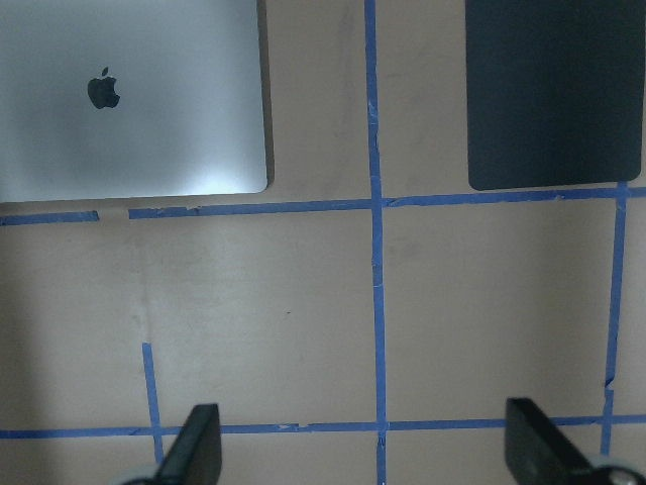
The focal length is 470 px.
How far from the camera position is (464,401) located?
0.497 metres

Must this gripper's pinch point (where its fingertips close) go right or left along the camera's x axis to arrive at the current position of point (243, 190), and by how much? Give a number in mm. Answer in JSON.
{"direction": "left", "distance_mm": 92}

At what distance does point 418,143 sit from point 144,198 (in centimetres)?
27.6

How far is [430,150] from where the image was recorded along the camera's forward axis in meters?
0.453

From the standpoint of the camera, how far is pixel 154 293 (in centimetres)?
48.9

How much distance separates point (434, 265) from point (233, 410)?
26.5cm

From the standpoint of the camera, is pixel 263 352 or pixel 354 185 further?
pixel 263 352

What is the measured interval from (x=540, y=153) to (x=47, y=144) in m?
0.477

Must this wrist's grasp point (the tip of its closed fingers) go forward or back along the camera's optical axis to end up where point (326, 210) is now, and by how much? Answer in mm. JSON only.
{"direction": "forward", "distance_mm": 307}

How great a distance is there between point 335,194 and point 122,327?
0.871 feet

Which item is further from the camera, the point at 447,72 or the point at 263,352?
the point at 263,352

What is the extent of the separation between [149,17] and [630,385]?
23.71 inches

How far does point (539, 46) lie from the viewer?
0.431 m

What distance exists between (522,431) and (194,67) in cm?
41.9

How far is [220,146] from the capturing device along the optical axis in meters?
0.454

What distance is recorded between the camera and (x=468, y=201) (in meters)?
0.460

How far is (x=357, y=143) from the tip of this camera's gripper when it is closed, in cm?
33.2

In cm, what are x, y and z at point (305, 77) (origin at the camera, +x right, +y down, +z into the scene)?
(-1.9, -15.7, 44.6)

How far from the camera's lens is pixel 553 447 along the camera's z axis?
115mm

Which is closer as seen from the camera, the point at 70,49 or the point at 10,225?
the point at 70,49

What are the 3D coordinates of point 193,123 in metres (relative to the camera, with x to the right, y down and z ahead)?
(-0.126, -0.114, 0.451)

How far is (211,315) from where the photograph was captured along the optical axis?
1.611 feet

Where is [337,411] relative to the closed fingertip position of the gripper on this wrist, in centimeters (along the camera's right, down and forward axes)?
(0.2, 12.4, 34.4)

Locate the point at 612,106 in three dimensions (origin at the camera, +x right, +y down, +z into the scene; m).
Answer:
(0.268, -0.127, 0.437)

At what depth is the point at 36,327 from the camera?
1.642 feet
